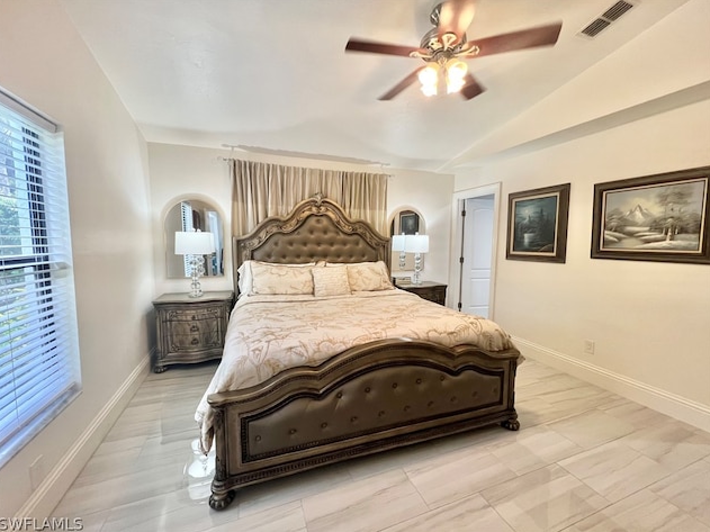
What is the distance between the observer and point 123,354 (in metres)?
2.59

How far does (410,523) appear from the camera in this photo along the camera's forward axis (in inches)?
60.4

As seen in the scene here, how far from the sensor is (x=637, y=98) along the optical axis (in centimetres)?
242

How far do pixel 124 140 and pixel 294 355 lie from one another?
2613 millimetres

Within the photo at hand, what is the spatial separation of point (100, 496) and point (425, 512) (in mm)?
1772

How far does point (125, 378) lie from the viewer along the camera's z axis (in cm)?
262

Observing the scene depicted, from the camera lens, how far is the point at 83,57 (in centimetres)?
206

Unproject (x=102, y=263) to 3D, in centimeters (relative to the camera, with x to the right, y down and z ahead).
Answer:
(-188, -2, 226)

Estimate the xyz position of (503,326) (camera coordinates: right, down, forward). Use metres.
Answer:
(2.06, 0.84, 4.21)

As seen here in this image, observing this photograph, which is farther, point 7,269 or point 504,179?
point 504,179

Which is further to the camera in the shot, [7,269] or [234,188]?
[234,188]

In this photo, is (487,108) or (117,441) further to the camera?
(487,108)

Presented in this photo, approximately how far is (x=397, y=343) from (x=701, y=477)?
200 cm

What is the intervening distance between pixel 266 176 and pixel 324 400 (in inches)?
120

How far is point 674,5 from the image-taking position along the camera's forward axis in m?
2.17

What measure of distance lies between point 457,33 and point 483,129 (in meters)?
2.18

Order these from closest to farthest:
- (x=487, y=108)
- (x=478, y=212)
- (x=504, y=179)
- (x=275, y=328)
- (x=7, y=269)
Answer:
1. (x=7, y=269)
2. (x=275, y=328)
3. (x=487, y=108)
4. (x=504, y=179)
5. (x=478, y=212)

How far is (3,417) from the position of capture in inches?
52.9

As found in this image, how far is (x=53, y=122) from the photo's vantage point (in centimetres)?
172

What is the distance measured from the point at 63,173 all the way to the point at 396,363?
232 centimetres

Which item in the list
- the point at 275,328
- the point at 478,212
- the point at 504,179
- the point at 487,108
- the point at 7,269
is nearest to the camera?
the point at 7,269

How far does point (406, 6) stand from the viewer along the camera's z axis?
1.98 metres

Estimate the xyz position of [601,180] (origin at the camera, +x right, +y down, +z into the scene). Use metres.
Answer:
(2.42, -0.84, 2.98)
